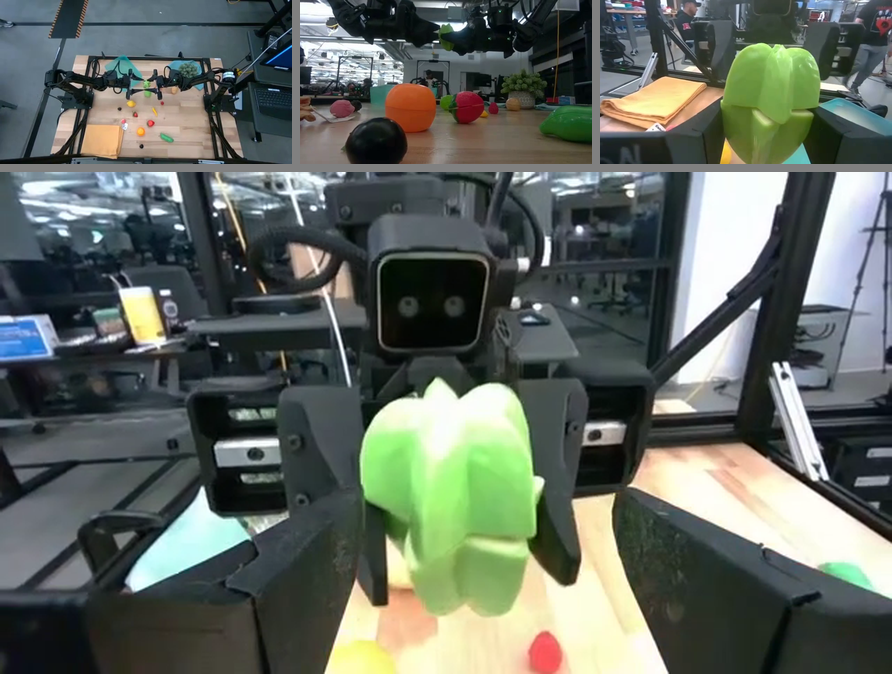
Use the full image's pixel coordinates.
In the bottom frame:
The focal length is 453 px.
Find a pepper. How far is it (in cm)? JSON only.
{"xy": [450, 493], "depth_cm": 10.7}
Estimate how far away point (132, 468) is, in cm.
251.8
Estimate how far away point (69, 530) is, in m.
1.977
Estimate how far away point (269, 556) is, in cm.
6.8
